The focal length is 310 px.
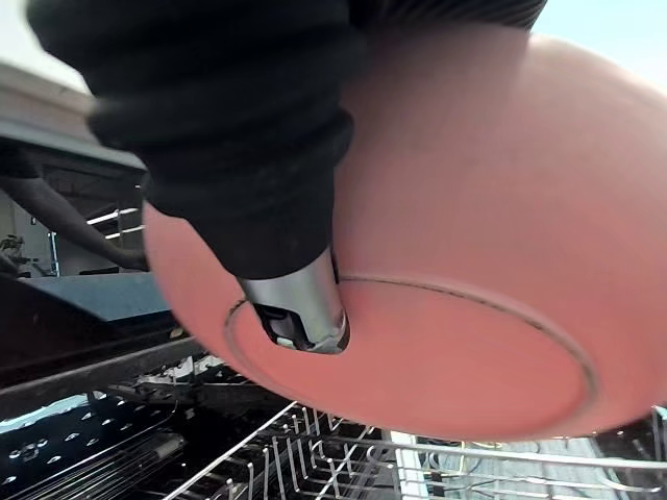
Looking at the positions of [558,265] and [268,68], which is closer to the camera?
[268,68]

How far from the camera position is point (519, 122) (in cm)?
7.1

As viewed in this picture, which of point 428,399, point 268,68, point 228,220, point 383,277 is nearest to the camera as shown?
point 268,68

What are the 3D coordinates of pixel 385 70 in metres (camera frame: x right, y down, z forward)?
(0.014, -0.046, 0.075)

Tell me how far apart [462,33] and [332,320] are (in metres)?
0.082

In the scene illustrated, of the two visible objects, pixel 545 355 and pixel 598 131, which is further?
pixel 545 355

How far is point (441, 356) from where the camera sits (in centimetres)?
11.9

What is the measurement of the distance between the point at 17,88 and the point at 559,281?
0.212 meters

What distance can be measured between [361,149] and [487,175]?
1.22 inches

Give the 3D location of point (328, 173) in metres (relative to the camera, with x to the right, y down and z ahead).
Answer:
(0.001, -0.019, 0.066)

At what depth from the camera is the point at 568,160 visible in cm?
7.1

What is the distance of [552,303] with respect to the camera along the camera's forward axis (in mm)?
86

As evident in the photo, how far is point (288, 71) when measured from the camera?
1.79 inches

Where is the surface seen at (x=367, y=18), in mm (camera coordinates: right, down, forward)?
(9, -52, 67)

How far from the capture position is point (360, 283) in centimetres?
9.7

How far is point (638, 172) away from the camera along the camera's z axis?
71 millimetres

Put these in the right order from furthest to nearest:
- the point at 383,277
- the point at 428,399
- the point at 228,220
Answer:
1. the point at 428,399
2. the point at 383,277
3. the point at 228,220

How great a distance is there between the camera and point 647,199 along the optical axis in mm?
71

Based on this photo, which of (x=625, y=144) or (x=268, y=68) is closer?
(x=268, y=68)

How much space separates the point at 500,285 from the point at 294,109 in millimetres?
70

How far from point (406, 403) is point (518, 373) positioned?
0.204 feet

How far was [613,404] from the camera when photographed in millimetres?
114
